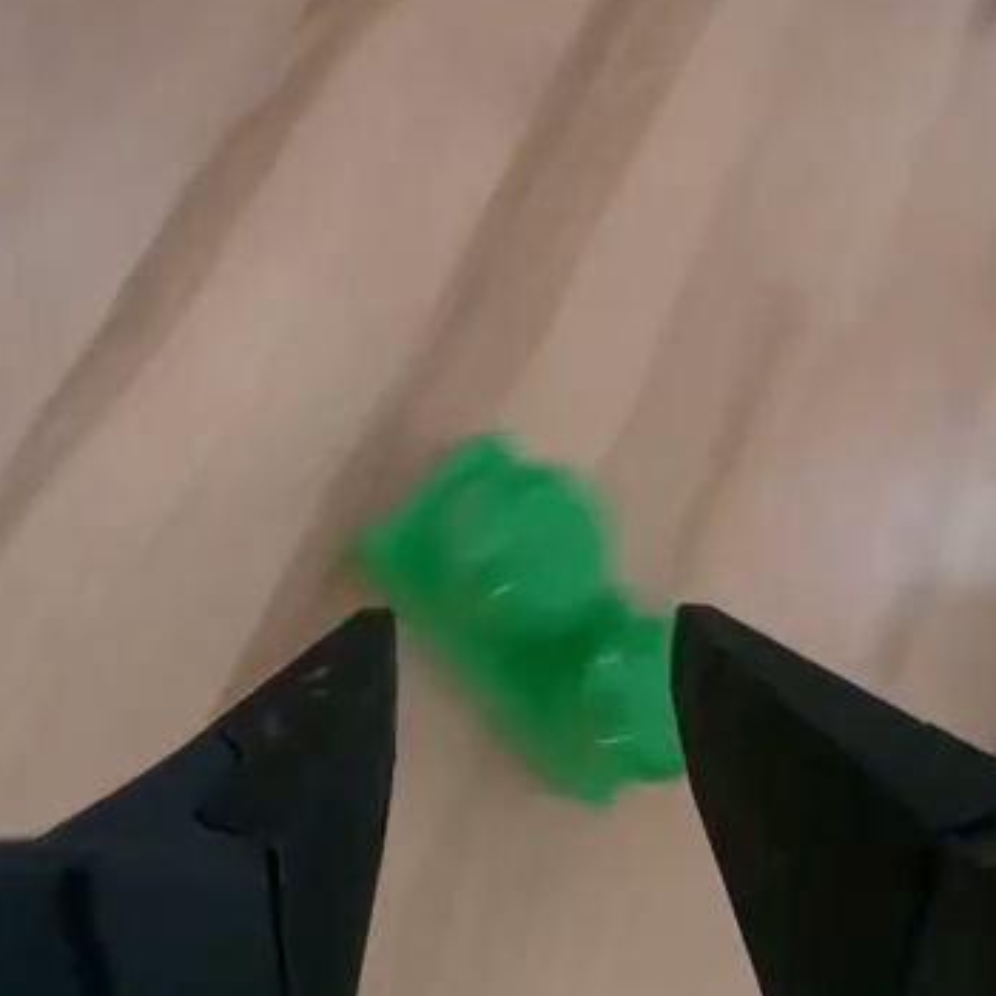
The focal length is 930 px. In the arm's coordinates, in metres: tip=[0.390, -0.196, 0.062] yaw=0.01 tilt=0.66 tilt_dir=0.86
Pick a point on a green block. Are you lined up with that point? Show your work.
Green block: at (527, 621)
Going straight down, the gripper lands at: (341, 648)
Offset right in the image ≈ 0.019 m
Offset up in the image ≈ 0.005 m
Image right, in the arm's axes = (cos(yaw), sin(yaw)) = (cos(0.01), sin(0.01)) = (1.000, 0.010)
Image up, in the arm's axes = (-sin(yaw), cos(yaw)) = (-0.010, 1.000)
Move = offset right × image right + offset up × image up = 0.019 × (1.000, 0.010) + 0.005 × (-0.010, 1.000) = (0.019, 0.005) m
Target = tip + move = (0.390, -0.196) + (0.019, 0.005) = (0.409, -0.191) m
Distance to move = √(0.019² + 0.005²) = 0.01965 m
Lined up (within 0.02 m)? 0.01965 < 0.02, so yes
